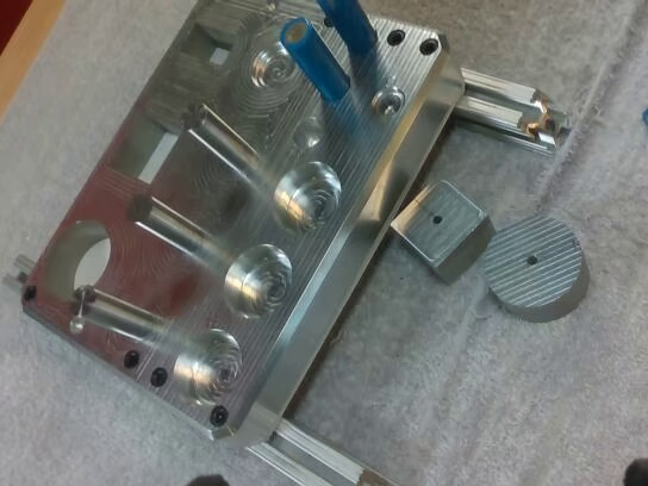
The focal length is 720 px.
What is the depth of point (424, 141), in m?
0.406
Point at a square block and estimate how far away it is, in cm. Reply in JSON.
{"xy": [441, 228], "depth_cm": 38.8}
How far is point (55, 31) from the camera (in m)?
0.612
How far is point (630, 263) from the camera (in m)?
0.375
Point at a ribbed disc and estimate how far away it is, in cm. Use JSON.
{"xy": [535, 266], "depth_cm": 36.3}
